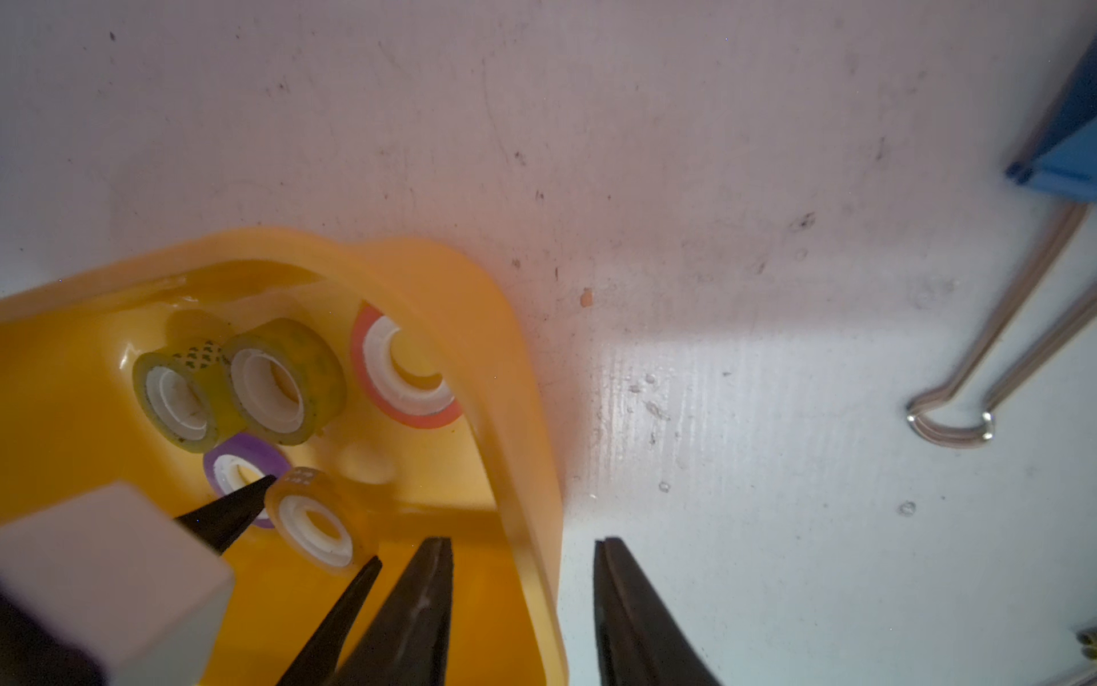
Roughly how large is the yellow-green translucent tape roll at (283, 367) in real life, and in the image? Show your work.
Real span ≈ 4.7 cm
Opposite edges: (235, 403), (337, 360)
Apparent span = √((337 − 235)² + (403 − 360)²) = 111 px
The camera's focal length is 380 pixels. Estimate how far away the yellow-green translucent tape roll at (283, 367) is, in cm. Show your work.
Depth = focal length × real span / apparent span = 380 × 4.7 / 111 = 16.1 cm
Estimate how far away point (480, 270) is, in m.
0.135
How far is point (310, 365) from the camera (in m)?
0.154
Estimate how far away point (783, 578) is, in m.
0.153
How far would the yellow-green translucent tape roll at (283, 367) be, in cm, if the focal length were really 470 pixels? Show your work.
Depth = focal length × real span / apparent span = 470 × 4.7 / 111 = 19.9 cm
